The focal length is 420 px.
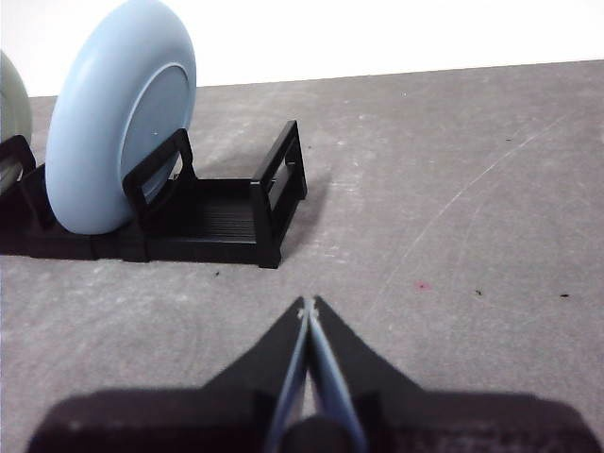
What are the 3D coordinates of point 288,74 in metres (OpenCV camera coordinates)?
(-0.039, -0.275, 0.774)

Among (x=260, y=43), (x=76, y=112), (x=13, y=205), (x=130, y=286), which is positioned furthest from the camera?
(x=260, y=43)

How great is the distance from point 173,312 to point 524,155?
1.215 feet

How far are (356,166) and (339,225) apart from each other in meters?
0.111

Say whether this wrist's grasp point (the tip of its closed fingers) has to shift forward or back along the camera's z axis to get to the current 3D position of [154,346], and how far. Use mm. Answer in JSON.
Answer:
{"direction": "forward", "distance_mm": 151}

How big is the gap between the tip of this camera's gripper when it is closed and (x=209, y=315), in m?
0.188

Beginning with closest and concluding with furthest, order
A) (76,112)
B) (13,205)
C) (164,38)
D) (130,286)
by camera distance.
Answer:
(76,112) < (164,38) < (130,286) < (13,205)

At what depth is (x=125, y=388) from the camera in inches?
10.26

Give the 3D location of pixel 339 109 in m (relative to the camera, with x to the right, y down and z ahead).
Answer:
(0.043, -0.167, 0.616)

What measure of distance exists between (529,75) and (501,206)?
373mm

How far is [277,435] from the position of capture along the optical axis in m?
0.079

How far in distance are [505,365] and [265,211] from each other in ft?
0.600

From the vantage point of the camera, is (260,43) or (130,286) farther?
(260,43)

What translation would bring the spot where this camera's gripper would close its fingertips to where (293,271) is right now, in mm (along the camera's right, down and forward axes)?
(-12, 10, 200)

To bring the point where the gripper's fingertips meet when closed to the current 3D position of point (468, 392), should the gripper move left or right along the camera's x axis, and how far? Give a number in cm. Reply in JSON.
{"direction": "right", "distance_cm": 8.7}

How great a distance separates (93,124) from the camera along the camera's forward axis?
0.906 ft

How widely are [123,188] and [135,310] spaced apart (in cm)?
9.3

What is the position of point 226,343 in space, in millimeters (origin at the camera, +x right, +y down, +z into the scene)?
(-55, 78, 281)

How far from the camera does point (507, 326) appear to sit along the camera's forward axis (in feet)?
0.869

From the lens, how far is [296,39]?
0.740 meters

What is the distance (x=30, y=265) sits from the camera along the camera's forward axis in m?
0.382

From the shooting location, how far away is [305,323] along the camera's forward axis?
0.363 ft

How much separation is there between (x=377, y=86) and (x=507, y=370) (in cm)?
54.0

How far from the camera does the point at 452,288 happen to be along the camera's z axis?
11.69 inches

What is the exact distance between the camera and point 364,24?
0.707 m

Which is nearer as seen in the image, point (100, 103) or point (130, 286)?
point (100, 103)
